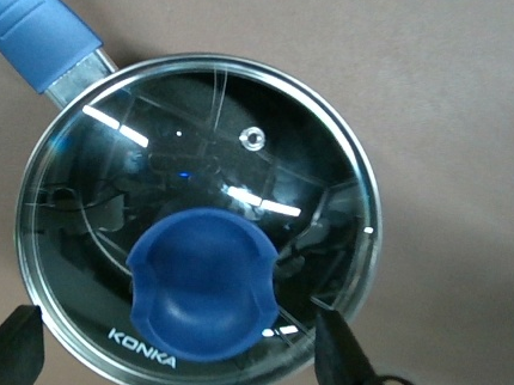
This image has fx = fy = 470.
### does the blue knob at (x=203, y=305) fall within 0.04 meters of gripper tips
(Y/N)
Y

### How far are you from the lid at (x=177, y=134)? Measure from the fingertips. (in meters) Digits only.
0.102

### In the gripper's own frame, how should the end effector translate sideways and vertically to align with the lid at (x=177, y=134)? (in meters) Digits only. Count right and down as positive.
-0.006, -0.069

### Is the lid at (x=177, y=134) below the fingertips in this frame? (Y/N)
N

